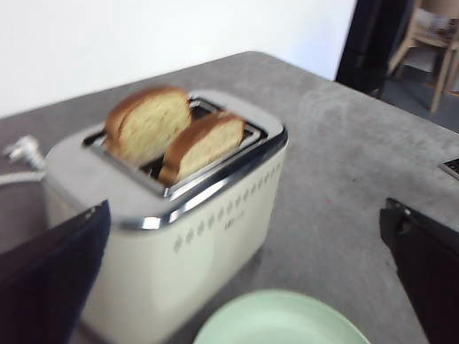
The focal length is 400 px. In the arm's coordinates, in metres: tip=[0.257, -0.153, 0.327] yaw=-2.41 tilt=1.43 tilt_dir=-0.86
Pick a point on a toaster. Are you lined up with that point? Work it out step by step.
Toaster: at (180, 247)
Spot straight below the gripper: below the picture
Offset right in the picture ≈ -0.039 m
Offset up in the picture ≈ 0.157 m
Picture right, in the arm's axes = (cos(yaw), sin(yaw)) = (cos(-2.41), sin(-2.41)) = (-0.744, -0.668)
Picture up, in the arm's axes = (-sin(yaw), cos(yaw)) = (0.668, -0.744)
Move = offset right × picture right + offset up × picture up = -0.039 × (-0.744, -0.668) + 0.157 × (0.668, -0.744) = (0.134, -0.091) m
Goal = tip + move = (0.257, -0.153) + (0.134, -0.091) = (0.391, -0.244) m
Distance to move = √(0.134² + (-0.091)²) = 0.162 m
Lined up (within 0.02 m)? 0.162 ≥ 0.02, so no
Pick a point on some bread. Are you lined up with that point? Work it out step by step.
Bread: at (145, 125)
Spot straight below the gripper: below the picture
Offset right in the picture ≈ -0.090 m
Offset up in the picture ≈ 0.256 m
Picture right, in the arm's axes = (cos(yaw), sin(yaw)) = (cos(-2.41), sin(-2.41)) = (-0.744, -0.668)
Picture up, in the arm's axes = (-sin(yaw), cos(yaw)) = (0.668, -0.744)
Move = offset right × picture right + offset up × picture up = -0.090 × (-0.744, -0.668) + 0.256 × (0.668, -0.744) = (0.238, -0.130) m
Goal = tip + move = (0.257, -0.153) + (0.238, -0.130) = (0.495, -0.283) m
Distance to move = √(0.238² + (-0.130)²) = 0.271 m
Lined up (within 0.02 m)? 0.271 ≥ 0.02, so no
